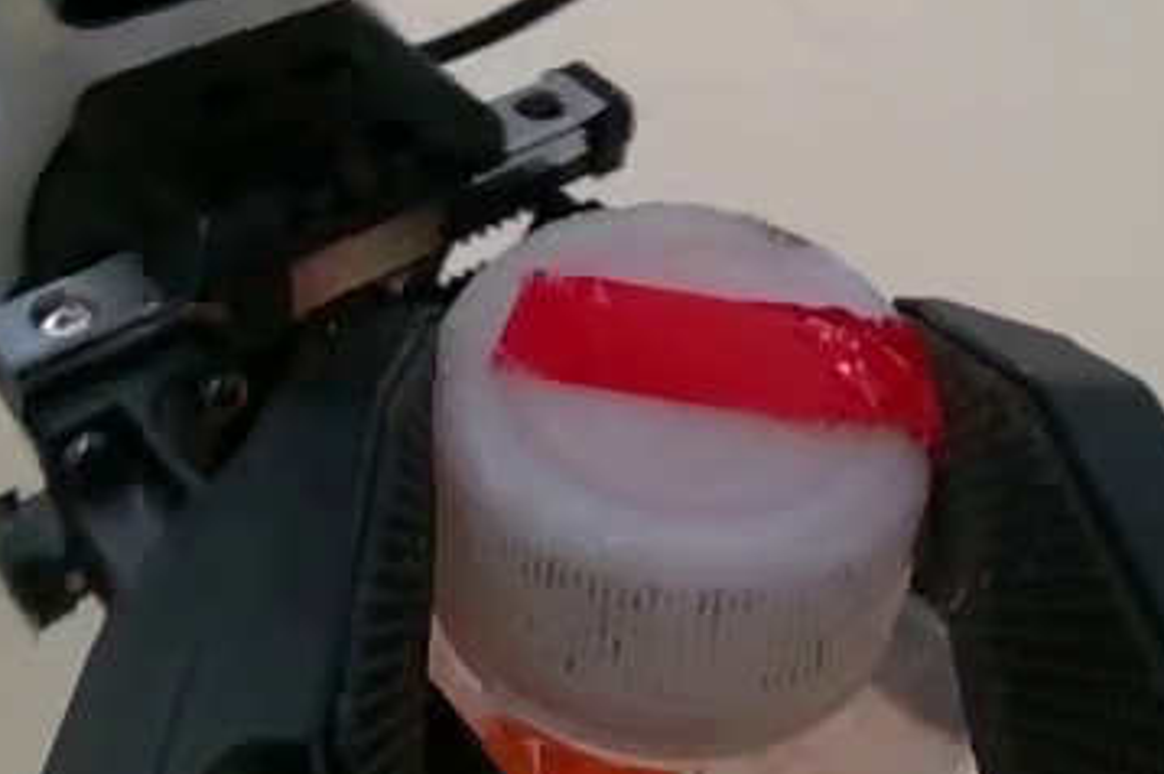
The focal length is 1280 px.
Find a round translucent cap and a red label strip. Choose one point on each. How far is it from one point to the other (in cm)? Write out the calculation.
Round translucent cap: pixel (671, 580), depth ≈ 7.9 cm
Red label strip: pixel (749, 356), depth ≈ 8.8 cm
Gap in the image plane ≈ 1.4 cm
Depth gap = 8.8 − 7.9 = 0.9 cm
Total distance = √(gap in the image plane² + depth gap²) = √(1.4² + 0.9²) = 1.7 cm
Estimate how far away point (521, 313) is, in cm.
9.2
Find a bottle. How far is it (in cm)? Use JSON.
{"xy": [684, 411], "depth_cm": 8.6}
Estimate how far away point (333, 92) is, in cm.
14.5
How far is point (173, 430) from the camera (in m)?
0.121
